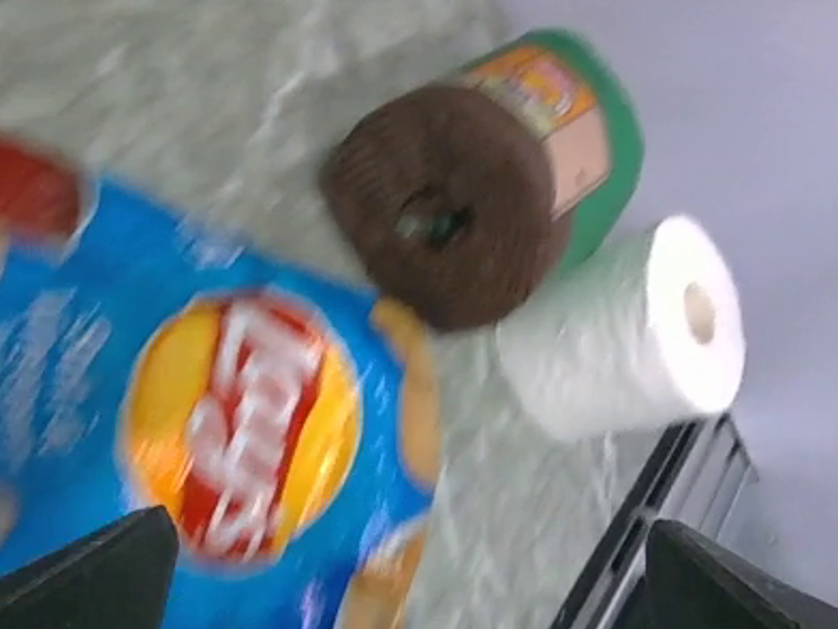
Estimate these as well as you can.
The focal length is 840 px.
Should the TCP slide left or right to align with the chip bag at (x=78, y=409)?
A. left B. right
A. left
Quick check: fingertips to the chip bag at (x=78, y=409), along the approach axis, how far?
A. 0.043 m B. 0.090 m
B. 0.090 m
